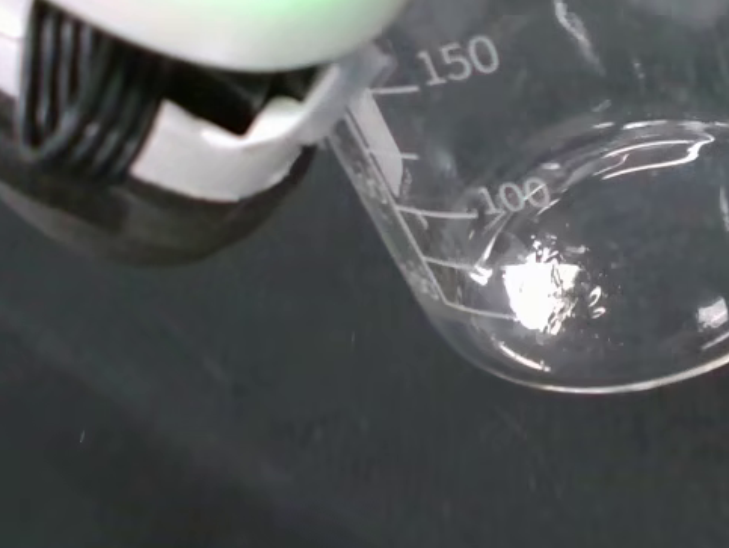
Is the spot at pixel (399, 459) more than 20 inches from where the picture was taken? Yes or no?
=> No.
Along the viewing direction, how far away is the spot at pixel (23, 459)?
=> 22.9 centimetres.
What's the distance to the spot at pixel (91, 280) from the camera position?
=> 26.3 centimetres.
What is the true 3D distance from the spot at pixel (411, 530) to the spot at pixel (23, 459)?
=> 9.8 centimetres.
